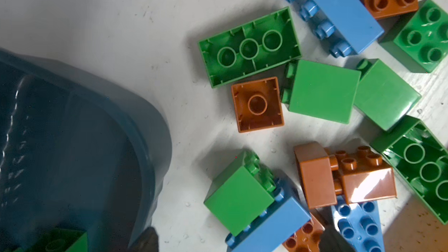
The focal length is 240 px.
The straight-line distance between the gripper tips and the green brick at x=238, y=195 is 3 inches.
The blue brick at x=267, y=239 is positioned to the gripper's right.
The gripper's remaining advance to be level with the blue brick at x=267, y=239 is 2 inches.
